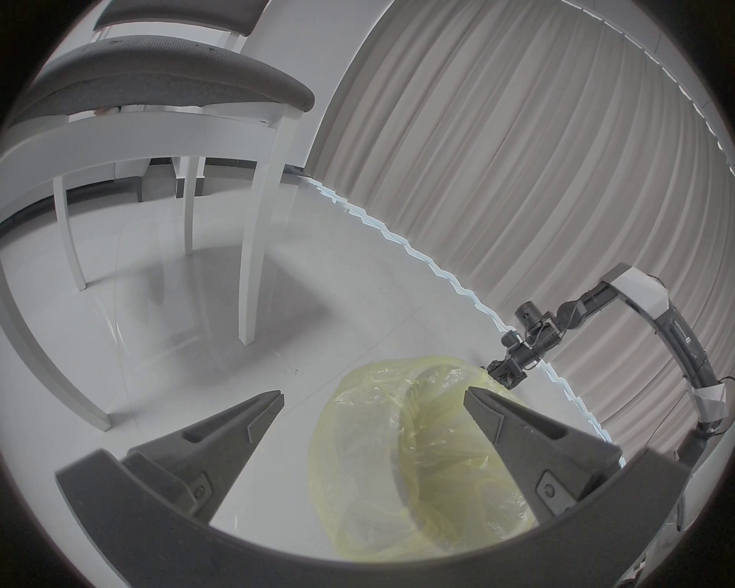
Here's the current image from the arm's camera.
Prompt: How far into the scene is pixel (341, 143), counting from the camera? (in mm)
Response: Depth: 1436 mm.

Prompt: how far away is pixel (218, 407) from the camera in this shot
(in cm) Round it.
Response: Approximately 26 cm.

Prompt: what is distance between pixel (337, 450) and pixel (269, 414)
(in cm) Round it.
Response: That's roughly 9 cm.

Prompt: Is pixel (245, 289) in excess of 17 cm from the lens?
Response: yes

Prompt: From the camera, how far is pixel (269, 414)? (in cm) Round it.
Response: I'd estimate 8 cm.

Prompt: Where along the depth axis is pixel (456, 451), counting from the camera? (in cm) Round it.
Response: Depth: 24 cm.

